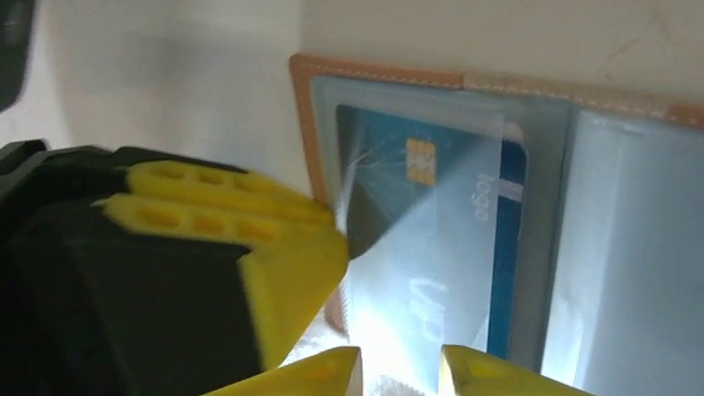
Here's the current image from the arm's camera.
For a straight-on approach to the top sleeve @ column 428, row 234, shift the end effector 0.3 inches to the right and 0.3 inches up.
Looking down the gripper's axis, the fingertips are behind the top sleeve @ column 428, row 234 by 1.5 inches.
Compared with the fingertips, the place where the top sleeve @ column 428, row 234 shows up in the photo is higher.
